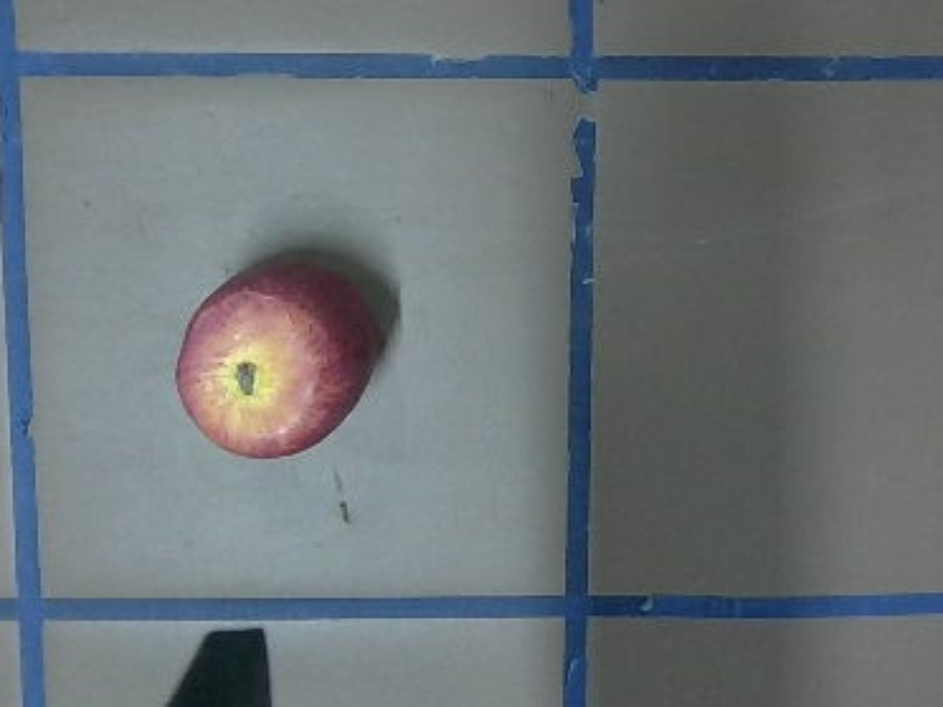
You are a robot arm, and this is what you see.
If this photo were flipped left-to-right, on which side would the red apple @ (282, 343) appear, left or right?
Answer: right
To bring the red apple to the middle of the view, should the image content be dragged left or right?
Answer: right
